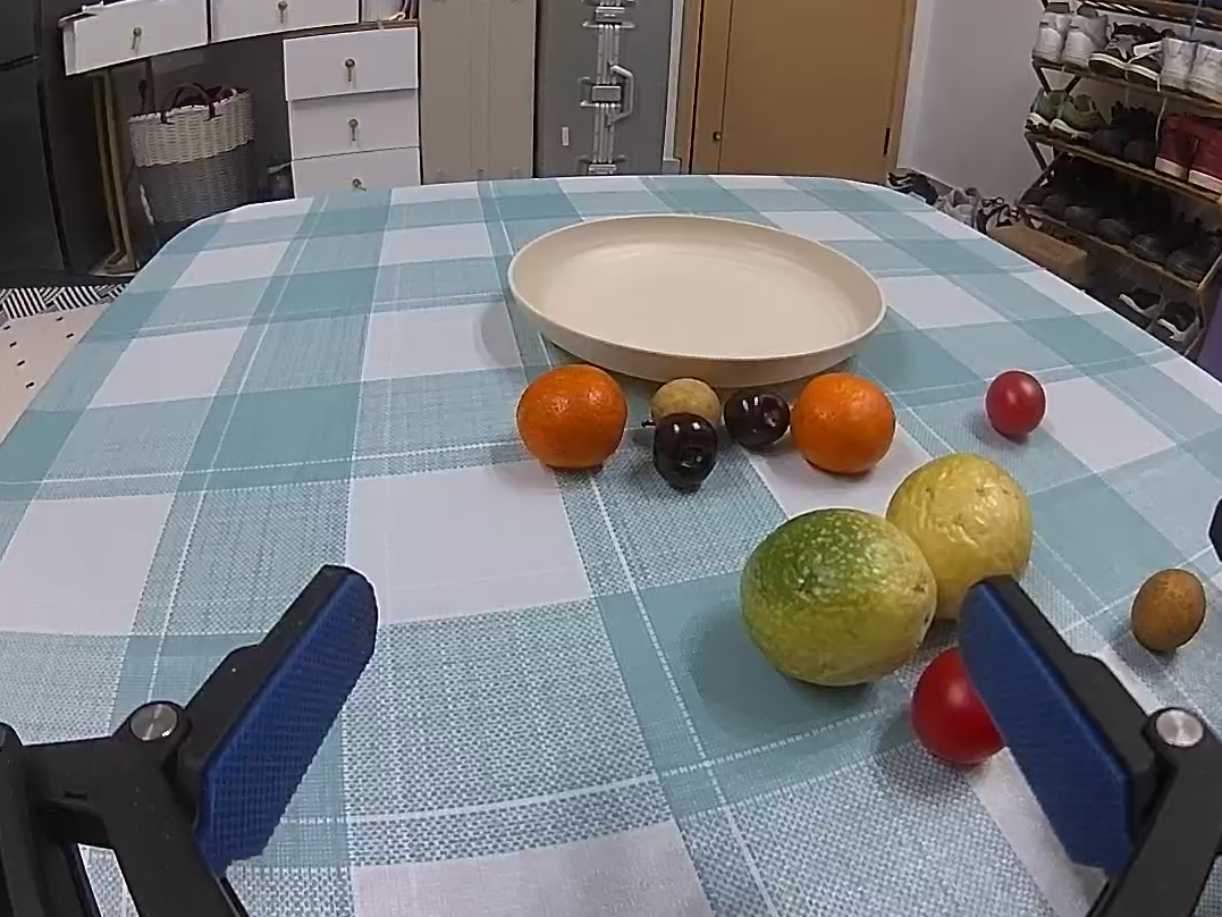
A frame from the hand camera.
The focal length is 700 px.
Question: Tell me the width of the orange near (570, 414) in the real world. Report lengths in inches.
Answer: approx. 1.8 in

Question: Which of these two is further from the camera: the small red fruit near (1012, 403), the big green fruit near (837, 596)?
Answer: the small red fruit

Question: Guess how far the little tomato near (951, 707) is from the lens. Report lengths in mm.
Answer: approx. 165 mm

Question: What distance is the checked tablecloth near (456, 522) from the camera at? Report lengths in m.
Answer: approx. 0.258 m

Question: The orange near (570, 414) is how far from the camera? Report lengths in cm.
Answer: approx. 27.5 cm

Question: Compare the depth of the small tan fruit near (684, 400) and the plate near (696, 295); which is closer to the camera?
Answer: the small tan fruit

